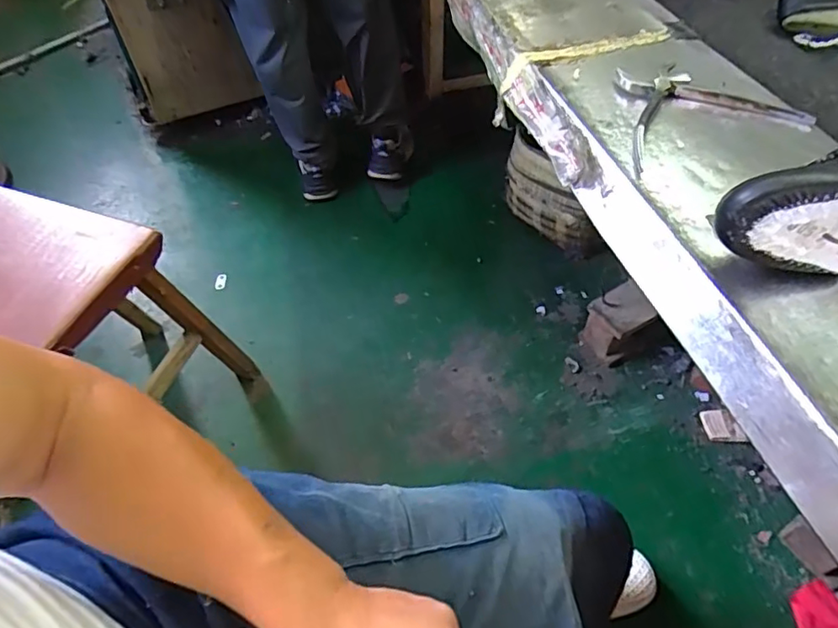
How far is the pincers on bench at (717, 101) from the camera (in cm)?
57.3
